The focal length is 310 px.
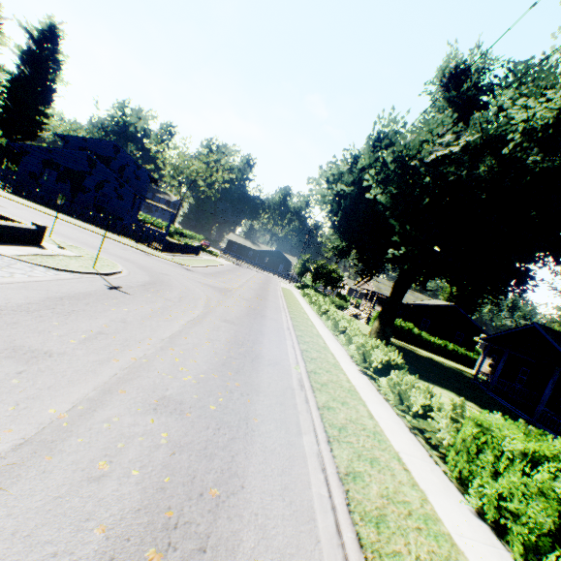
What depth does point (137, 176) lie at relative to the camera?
144 feet

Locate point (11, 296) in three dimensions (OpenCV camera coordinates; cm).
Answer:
(-664, 42, 766)

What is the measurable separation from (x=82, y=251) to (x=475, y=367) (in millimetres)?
38727

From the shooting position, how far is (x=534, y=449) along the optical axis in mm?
6213

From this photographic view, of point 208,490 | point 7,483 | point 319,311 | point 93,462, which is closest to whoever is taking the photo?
point 7,483

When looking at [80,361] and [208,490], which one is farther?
[80,361]

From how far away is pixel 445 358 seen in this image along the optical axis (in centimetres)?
3655

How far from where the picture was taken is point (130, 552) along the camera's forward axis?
3029mm

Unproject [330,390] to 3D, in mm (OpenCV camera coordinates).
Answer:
(1593, 3513, 9692)

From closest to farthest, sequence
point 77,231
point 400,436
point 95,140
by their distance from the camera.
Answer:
point 400,436, point 77,231, point 95,140

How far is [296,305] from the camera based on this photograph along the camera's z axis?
29434 mm

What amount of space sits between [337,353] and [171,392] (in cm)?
1087

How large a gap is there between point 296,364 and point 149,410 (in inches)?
267

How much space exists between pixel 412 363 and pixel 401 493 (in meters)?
18.7

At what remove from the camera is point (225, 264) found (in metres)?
46.9

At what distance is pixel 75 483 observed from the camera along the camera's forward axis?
353cm

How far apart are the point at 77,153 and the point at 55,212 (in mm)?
8977

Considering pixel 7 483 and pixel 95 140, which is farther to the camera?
pixel 95 140

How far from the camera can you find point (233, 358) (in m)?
9.52

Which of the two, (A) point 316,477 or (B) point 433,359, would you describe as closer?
(A) point 316,477

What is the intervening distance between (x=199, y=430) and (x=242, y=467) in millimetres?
1020

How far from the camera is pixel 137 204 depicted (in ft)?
145

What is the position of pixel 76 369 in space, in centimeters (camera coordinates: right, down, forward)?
(-380, 167, 574)
